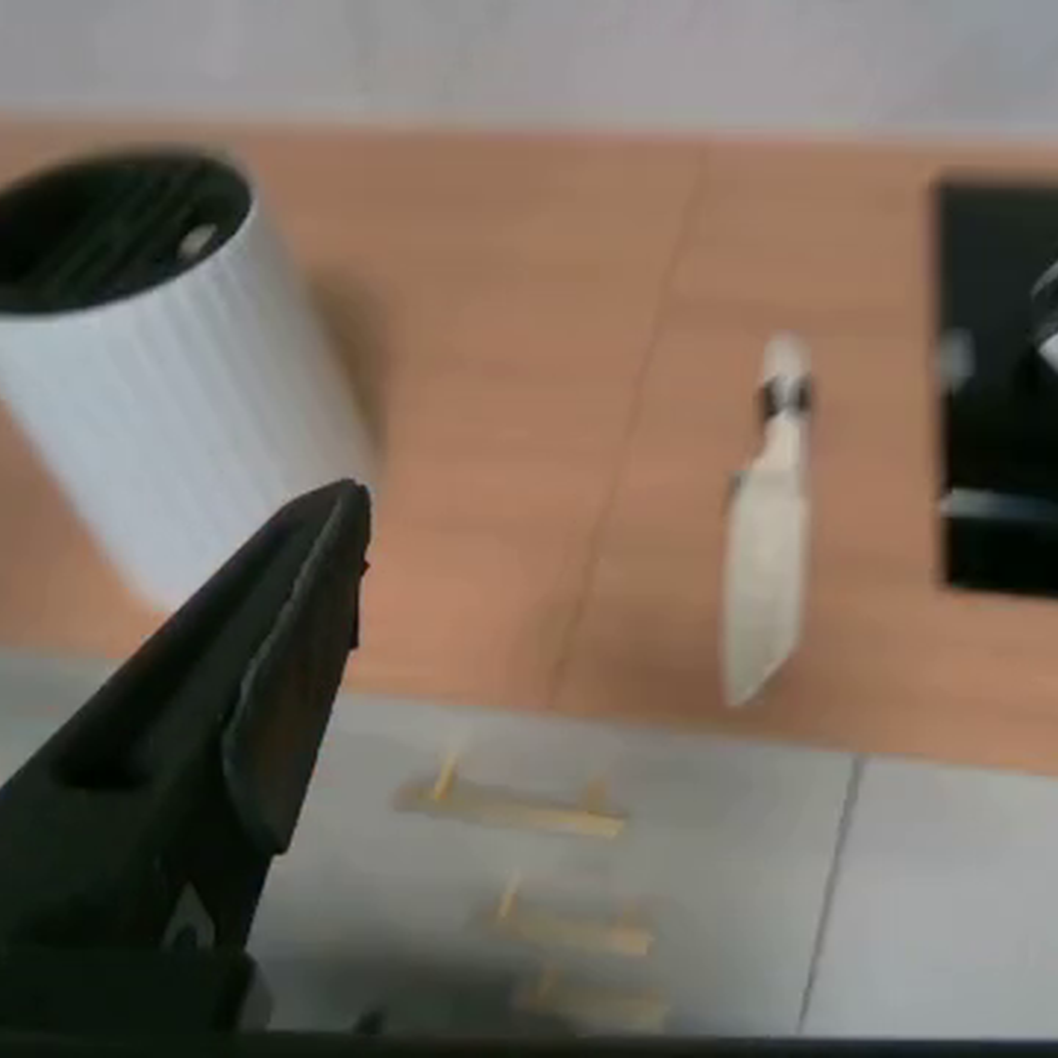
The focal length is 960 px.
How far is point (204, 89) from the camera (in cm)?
90.8
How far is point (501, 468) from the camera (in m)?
0.542
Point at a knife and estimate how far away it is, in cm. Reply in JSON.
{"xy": [765, 568], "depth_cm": 47.5}
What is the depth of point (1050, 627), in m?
0.453
